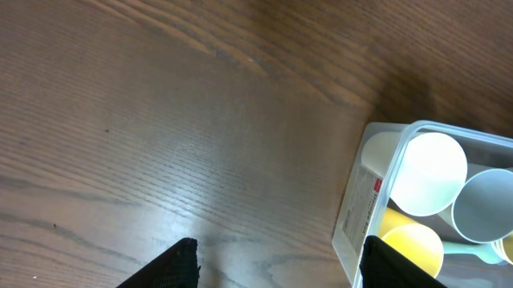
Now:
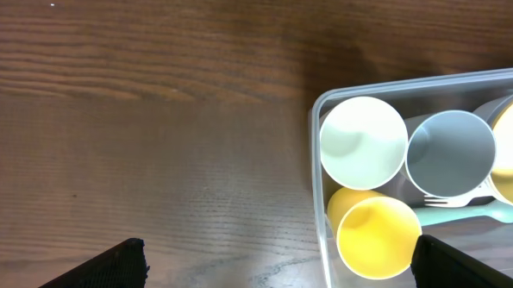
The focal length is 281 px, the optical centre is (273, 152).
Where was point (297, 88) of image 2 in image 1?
[363, 99]
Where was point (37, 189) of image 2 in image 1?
[67, 110]
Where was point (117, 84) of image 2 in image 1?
[195, 31]
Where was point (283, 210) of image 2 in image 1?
[309, 208]
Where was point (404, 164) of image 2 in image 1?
[452, 203]
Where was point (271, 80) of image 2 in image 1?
[344, 84]
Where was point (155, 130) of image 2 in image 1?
[217, 92]
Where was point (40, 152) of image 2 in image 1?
[84, 72]
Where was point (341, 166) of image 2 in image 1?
[405, 190]
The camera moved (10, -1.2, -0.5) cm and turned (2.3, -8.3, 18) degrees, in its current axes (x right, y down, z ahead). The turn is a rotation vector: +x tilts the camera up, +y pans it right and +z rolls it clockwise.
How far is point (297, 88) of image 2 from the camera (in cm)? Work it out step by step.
In image 1: (363, 99)
Lens distortion: small
Without the rotation = (363, 99) rotated by (-2.3, 8.3, -18) degrees = (388, 75)
Parallax in x = 388 − 297 = 91 px
Pixels from centre = 388 − 273 = 115 px
Depth = (focal length × move right − pixels from centre × move ahead) / parallax = (281 × 10 − 115 × (-0.5)) / 91 = (2810 − (-57.5)) / 91 = 2867.5 / 91 = 31.5 cm
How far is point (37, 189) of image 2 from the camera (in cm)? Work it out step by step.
In image 1: (67, 110)
Lens distortion: small
Without the rotation = (67, 110) rotated by (-2.3, 8.3, -18) degrees = (123, 178)
Parallax in x = 123 − 37 = 86 px
Pixels from centre = 123 − 273 = -150 px
Depth = (focal length × move right − pixels from centre × move ahead) / parallax = (281 × 10 − (-150) × (-0.5)) / 86 = (2810 − 75) / 86 = 2735 / 86 = 31.8 cm
